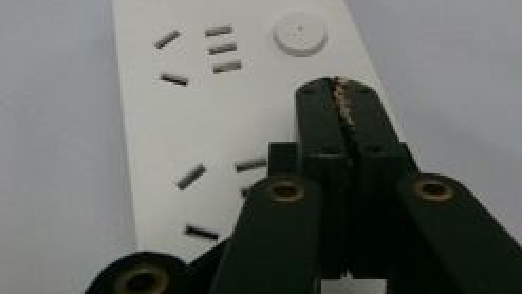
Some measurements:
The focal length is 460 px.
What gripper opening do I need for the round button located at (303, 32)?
14 millimetres
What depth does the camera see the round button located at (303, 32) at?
128 millimetres
